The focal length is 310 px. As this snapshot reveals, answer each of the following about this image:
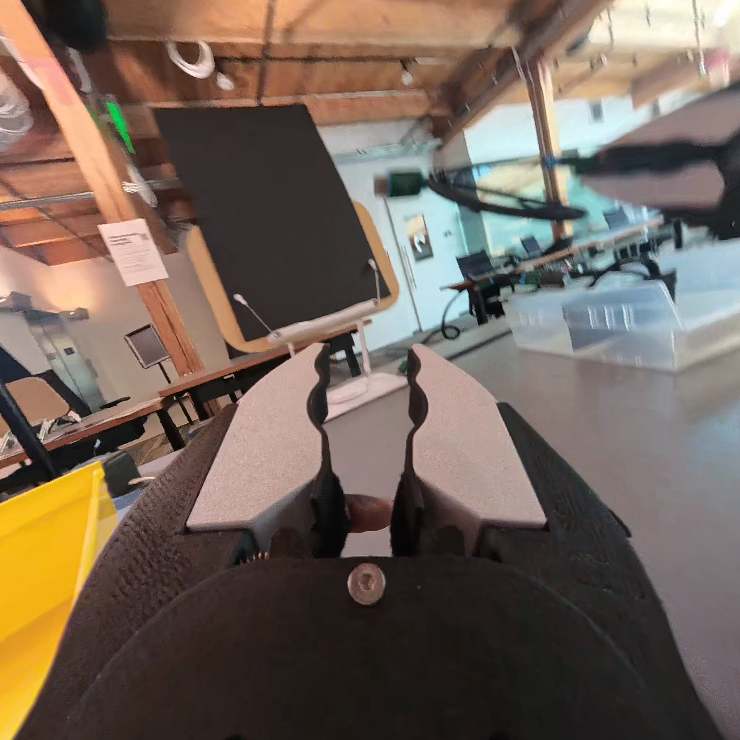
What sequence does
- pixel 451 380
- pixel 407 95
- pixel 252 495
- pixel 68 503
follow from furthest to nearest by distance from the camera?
1. pixel 407 95
2. pixel 68 503
3. pixel 451 380
4. pixel 252 495

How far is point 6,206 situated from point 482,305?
4989mm

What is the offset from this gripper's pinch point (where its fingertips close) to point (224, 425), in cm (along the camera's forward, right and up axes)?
(-5.8, -3.9, -2.5)

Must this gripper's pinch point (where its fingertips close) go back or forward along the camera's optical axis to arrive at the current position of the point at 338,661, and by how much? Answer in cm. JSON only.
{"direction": "back", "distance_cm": 10.2}

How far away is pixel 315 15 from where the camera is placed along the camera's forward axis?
2.694 metres

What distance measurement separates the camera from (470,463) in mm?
74

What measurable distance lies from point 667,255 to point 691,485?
0.442m

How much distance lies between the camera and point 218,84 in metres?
3.285

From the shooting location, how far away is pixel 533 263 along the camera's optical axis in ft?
8.105

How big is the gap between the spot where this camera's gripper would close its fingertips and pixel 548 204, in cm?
21.8

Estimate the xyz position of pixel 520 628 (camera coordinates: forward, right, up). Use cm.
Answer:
(4.5, 2.2, -3.7)

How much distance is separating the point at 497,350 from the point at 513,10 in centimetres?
515.9

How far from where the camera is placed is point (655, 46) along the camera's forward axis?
4.347m

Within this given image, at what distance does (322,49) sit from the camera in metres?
3.280

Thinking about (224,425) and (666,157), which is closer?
(224,425)

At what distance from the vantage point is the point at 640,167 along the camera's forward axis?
9.35 inches

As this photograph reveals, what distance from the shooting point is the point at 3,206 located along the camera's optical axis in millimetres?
3273

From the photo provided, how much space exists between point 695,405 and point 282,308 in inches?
20.54

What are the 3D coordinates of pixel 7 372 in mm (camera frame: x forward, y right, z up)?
(1317, -1538, -9)

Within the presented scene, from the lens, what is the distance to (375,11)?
2.904 meters

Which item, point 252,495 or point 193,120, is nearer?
point 252,495

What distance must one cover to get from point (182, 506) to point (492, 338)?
0.754 meters

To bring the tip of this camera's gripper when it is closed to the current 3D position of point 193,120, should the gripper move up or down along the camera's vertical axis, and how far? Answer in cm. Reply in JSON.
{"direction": "up", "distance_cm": 43.4}

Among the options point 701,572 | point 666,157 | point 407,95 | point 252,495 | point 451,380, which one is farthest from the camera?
point 407,95

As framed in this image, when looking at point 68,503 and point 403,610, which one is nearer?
point 403,610

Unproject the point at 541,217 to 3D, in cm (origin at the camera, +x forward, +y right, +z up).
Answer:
(24.7, 13.7, 12.1)

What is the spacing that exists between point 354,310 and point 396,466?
320 millimetres
